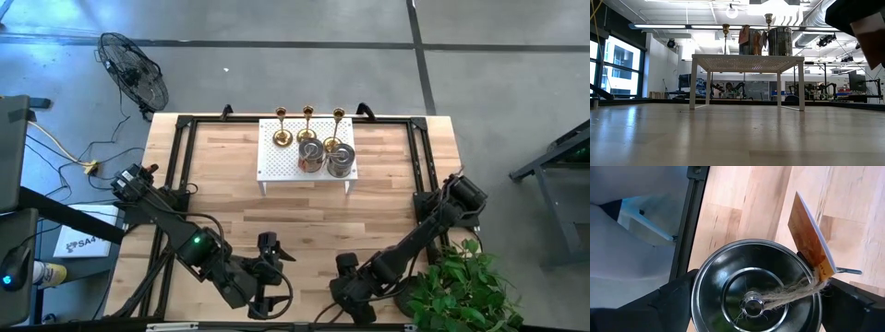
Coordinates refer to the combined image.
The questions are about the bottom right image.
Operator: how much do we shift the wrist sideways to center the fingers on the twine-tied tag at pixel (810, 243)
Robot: 2.7 cm right
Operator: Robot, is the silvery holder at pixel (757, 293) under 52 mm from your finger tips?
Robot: yes
